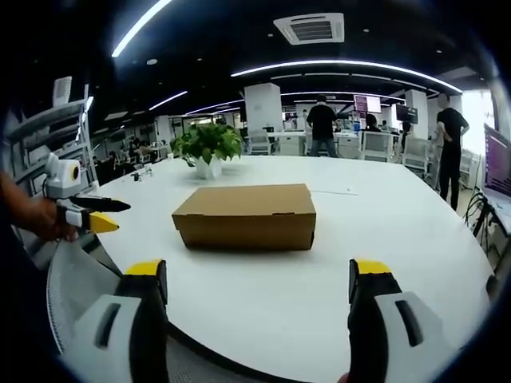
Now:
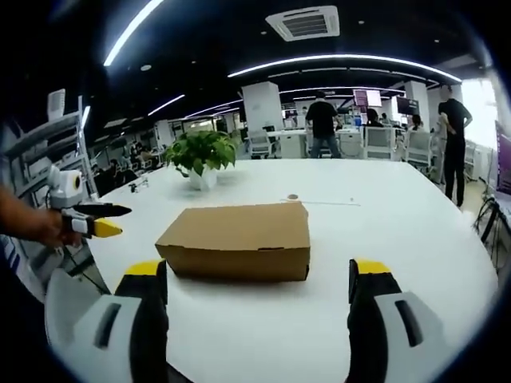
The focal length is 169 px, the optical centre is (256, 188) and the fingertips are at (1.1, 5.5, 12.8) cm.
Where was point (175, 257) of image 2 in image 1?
[190, 227]
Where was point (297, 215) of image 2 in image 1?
[302, 192]
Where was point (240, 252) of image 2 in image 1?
[255, 218]
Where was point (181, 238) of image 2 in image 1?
[198, 209]
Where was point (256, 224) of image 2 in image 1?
[268, 198]
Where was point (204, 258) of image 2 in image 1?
[219, 227]
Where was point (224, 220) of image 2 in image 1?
[238, 195]
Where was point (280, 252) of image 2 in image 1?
[290, 218]
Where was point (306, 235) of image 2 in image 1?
[313, 206]
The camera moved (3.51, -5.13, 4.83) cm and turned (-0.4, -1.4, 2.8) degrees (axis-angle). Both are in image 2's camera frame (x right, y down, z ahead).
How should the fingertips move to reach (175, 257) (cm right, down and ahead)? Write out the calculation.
Match in image 1: (190, 227)
Lens distortion: too large to triangulate
Depth by eye ≈ 29.3 cm
Right of the camera ≈ -16.4 cm
Down from the camera ≈ 13.9 cm
Offset = (right, down, depth) − fingertips = (-16.4, 13.9, 29.3) − (1.1, 5.5, 12.8) = (-17.5, 8.4, 16.5) cm
Is that point where the fingertips would close? no
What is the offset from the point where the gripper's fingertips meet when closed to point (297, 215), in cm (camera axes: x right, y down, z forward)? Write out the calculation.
Match in image 1: (302, 192)
Lens distortion: small
With the camera's turn undone = (302, 192) rotated by (0.4, 1.4, -2.8) degrees = (307, 188)
Disparity in y = 188 − 215 = -27 px
Pixels from centre = 188 − 188 = 0 px
Depth = (focal length × move down − pixels from centre × move ahead) ÷ disparity = (169 × (-5.13) − 0 × 4.83) ÷ (-27) = (-866.97 − 0) ÷ (-27) = -866.97 ÷ (-27) = 32.1 cm
Right of the camera ≈ 8.1 cm
Down from the camera ≈ 5.2 cm
Offset = (right, down, depth) − fingertips = (8.1, 5.2, 32.1) − (1.1, 5.5, 12.8) = (7.0, -0.3, 19.3) cm
Is that point where the fingertips would close? no
